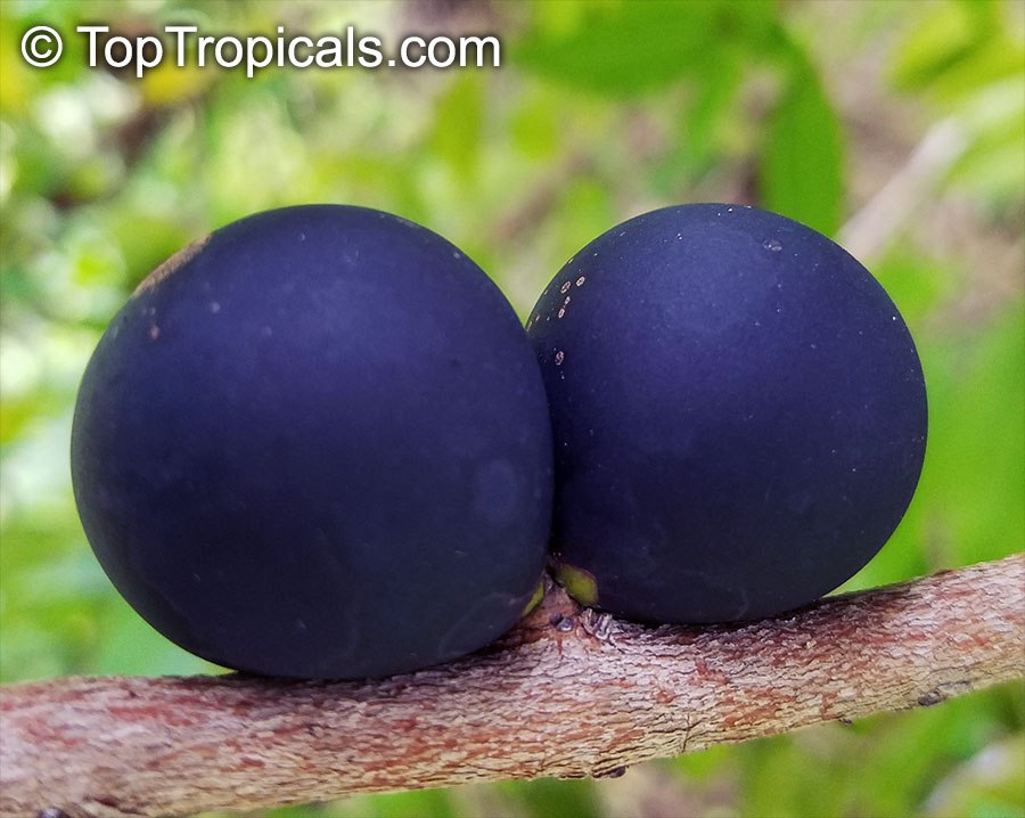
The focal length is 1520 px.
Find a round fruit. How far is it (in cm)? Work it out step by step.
Pixel: (318, 449)
Endpoints: (106, 336), (540, 569)
Size in the image = √((540 - 106)² + (569 - 336)²) = 493 px
Actual size ≈ 2.8 cm
Depth = focal length · actual size / size in the image = 1520 · 2.8 / 493 = 8.6 cm
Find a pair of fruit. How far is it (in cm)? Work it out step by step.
Pixel: (468, 451)
Endpoints: (72, 465), (919, 403)
Size in the image = √((919 - 72)² + (465 - 403)²) = 849 px
Actual size ≈ 5.0 cm
Depth = focal length · actual size / size in the image = 1520 · 5.0 / 849 = 9.0 cm
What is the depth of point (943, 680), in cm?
10.3
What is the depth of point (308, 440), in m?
0.08
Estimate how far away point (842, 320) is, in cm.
9.4
